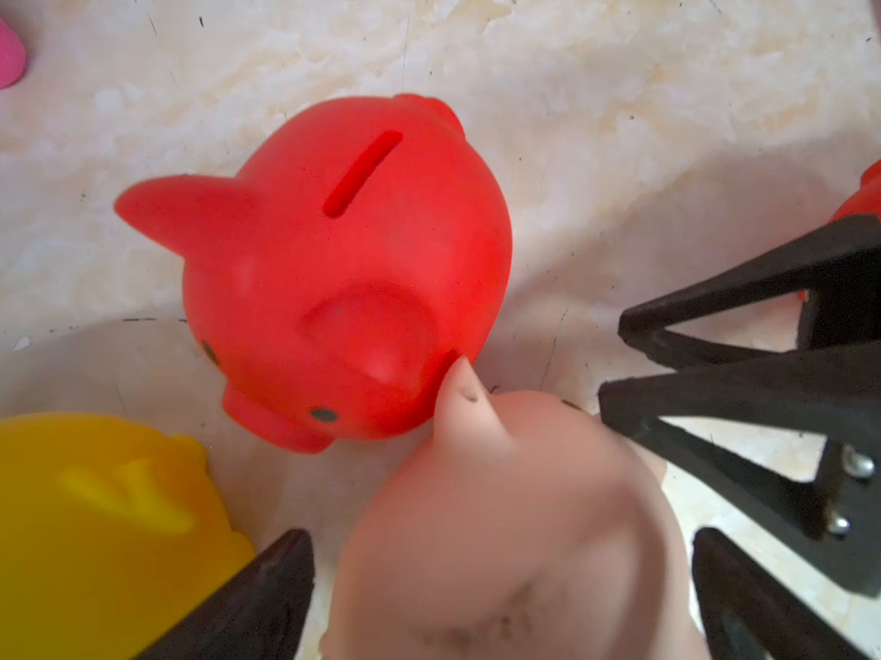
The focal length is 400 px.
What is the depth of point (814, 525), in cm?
10.5
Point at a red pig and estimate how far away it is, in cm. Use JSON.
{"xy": [357, 269], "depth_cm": 10.3}
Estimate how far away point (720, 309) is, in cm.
13.8
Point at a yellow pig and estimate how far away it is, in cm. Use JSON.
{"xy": [69, 526], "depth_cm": 9.8}
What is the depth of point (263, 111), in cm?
22.4
